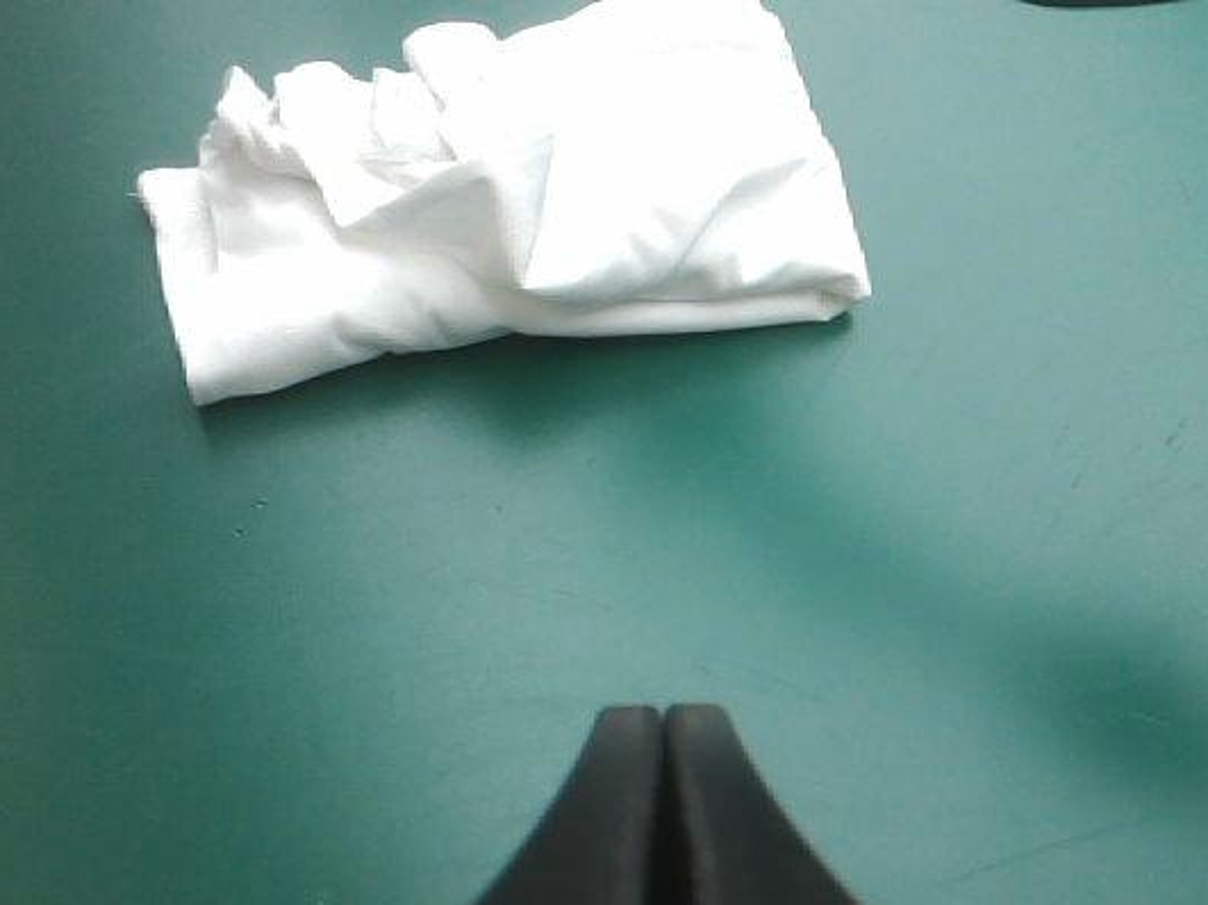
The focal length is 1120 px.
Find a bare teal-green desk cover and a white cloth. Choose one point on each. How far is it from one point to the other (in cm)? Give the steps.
Bare teal-green desk cover: pixel (1020, 551), depth ≈ 45.1 cm
White cloth: pixel (619, 169), depth ≈ 42.5 cm
Offset in the image plane ≈ 21.6 cm
Depth offset = 45.1 − 42.5 = 2.6 cm
Total distance = √(offset in the image plane² + depth offset²) = √(21.6² + 2.6²) = 21.8 cm
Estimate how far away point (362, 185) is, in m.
0.44
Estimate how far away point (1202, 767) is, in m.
0.42
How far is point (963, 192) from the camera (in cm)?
53.0
